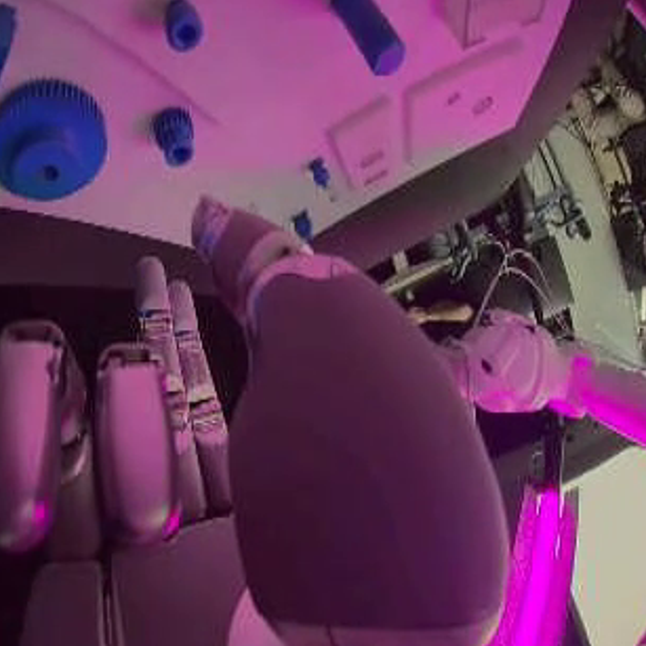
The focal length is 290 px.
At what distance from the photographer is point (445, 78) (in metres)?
0.186

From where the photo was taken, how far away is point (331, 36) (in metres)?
0.122

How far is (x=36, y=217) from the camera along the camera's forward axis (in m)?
0.121

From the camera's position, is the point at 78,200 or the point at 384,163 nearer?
the point at 78,200

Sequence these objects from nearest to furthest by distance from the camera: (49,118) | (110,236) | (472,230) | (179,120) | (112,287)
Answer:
(49,118) < (179,120) < (110,236) < (112,287) < (472,230)

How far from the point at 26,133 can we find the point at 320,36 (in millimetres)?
145

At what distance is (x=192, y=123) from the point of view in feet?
0.453

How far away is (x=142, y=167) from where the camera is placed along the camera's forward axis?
5.71 inches

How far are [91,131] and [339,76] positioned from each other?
141mm

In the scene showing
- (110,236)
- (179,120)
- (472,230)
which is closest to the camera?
(179,120)

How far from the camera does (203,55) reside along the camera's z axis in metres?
0.101

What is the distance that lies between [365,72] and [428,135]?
126 mm

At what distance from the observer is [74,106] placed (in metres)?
0.079

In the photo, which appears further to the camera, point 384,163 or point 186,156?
point 384,163

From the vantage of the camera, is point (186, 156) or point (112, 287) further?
point (112, 287)

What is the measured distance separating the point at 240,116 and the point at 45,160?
0.111 meters

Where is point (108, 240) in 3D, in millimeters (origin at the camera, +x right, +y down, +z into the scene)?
(-176, -60, 189)

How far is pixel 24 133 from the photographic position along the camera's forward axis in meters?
0.067

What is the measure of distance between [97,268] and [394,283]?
5.253 feet

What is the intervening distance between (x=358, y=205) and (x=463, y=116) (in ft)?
0.517

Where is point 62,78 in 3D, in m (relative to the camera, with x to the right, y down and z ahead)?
(-0.104, -0.090, 0.070)

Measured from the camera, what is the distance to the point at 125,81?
0.092 metres

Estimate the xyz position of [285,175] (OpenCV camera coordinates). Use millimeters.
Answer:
(-30, -103, 235)
